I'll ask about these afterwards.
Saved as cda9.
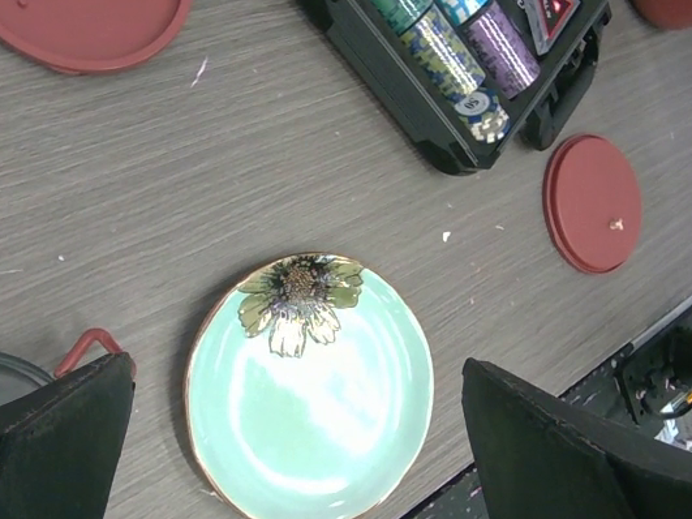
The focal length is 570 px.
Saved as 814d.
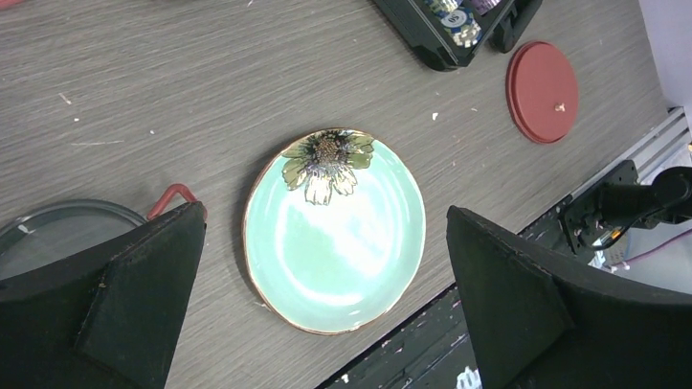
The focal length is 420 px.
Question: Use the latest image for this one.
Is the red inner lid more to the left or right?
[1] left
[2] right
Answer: [2] right

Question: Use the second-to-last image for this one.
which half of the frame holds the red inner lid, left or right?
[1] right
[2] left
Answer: [1] right

